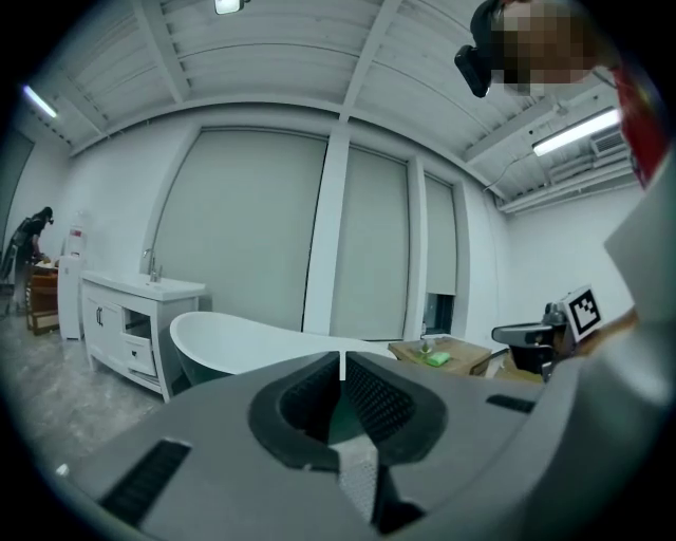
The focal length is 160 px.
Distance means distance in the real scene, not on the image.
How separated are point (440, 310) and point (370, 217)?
1.526m

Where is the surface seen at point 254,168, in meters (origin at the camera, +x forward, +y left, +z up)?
(1.251, 0.807, 0.977)

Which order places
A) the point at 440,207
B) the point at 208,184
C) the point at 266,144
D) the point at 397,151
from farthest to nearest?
1. the point at 440,207
2. the point at 397,151
3. the point at 266,144
4. the point at 208,184

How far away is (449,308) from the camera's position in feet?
5.772

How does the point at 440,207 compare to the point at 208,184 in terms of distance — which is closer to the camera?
the point at 208,184

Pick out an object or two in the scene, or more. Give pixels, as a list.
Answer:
- mat (356, 477)

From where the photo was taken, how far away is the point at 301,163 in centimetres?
136.2

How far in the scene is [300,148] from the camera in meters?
1.369

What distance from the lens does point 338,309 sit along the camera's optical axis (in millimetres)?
1362

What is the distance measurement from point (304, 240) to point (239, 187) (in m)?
0.800

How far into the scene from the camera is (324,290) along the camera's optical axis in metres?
1.237

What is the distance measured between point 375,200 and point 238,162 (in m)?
1.423

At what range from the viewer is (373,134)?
137.1 centimetres

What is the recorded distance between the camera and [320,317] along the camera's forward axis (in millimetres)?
1217

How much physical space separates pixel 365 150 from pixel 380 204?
2.261ft

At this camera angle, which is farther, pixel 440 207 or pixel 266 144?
pixel 440 207

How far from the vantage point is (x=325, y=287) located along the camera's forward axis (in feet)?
4.069

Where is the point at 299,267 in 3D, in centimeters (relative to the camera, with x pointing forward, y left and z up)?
(130.7, 33.3, 3.0)
